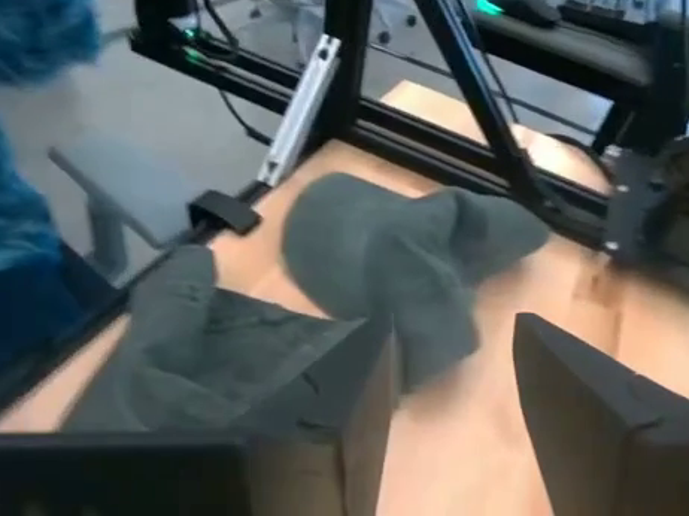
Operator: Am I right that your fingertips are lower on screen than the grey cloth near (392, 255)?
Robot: Yes.
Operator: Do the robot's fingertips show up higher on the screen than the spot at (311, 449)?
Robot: Yes.
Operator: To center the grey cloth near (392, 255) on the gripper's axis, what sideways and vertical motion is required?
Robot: Left 2.6 centimeters and down 6.7 centimeters.
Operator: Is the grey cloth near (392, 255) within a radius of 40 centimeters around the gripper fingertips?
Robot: Yes.
